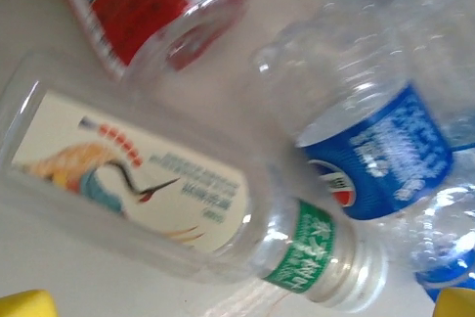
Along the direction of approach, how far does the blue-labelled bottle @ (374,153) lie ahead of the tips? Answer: About 0.071 m along the axis.
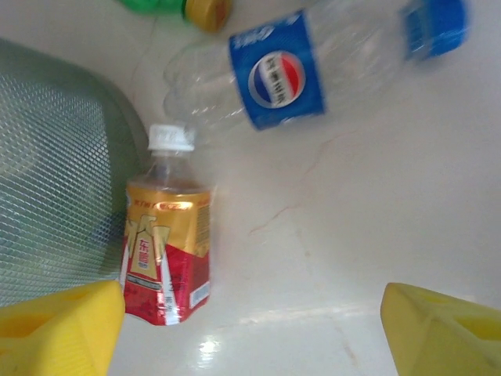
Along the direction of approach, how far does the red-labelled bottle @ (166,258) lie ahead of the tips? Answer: About 0.086 m along the axis.
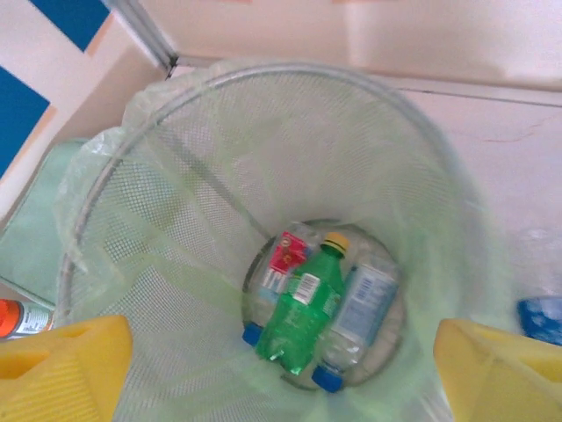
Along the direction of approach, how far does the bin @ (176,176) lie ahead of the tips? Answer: About 0.200 m along the axis.
